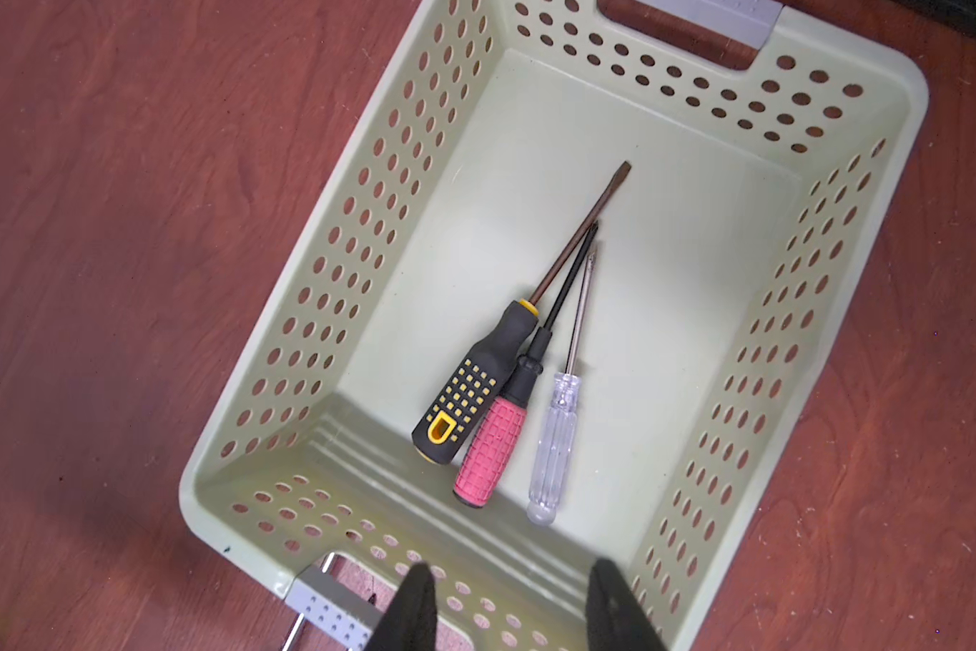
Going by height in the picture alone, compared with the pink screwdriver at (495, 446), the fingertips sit lower.
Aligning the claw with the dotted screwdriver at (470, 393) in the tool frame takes 2.8 cm left and 5.8 cm down.
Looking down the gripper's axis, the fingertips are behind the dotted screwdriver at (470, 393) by 14.8 cm.
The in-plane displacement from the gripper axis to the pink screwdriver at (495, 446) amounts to 1.5 cm left and 8.2 cm down.
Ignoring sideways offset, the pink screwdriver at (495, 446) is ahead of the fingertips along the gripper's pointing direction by 13.7 cm.
